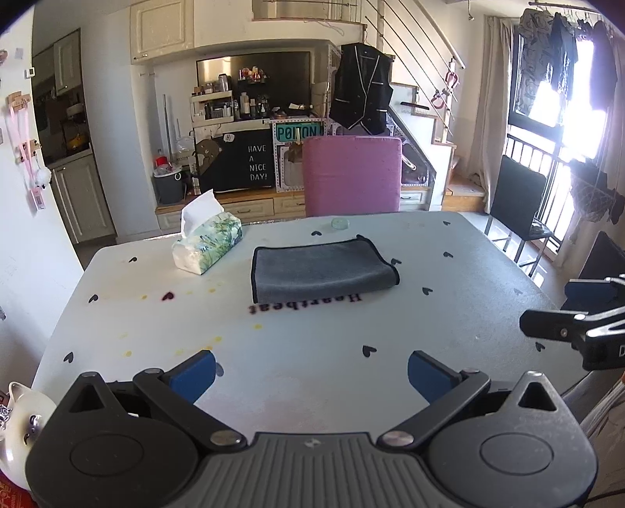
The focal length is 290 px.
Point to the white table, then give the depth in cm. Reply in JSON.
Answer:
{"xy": [449, 305], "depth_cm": 56.6}

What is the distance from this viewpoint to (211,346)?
0.486 metres

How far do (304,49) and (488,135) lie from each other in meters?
2.065

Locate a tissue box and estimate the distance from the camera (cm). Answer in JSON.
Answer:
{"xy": [207, 244], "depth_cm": 63.0}

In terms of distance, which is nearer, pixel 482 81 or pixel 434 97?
pixel 434 97

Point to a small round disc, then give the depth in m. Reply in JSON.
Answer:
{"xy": [340, 224], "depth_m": 0.820}

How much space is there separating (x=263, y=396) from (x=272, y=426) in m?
0.052

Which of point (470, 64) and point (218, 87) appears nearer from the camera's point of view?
point (218, 87)

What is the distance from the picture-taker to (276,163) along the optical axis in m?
2.133

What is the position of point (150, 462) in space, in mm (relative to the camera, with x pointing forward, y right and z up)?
(48, -35, -39)

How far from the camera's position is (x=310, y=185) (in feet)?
6.684

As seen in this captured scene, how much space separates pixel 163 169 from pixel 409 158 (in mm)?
2097

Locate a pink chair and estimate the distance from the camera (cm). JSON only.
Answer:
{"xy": [352, 176], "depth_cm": 203.2}

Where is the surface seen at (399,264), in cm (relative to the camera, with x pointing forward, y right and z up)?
(67.6, 21.0, 4.8)

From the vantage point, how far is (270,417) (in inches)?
15.24

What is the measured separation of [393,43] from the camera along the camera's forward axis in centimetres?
159.3

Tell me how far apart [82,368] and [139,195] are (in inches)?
81.25

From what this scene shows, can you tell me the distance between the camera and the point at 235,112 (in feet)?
6.326

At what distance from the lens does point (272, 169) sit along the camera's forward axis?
219.2 cm

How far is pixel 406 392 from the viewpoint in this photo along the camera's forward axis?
1.370 feet

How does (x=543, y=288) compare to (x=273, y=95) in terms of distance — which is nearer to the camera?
(x=543, y=288)

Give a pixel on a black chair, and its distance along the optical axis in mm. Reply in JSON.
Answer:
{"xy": [520, 207], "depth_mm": 1518}
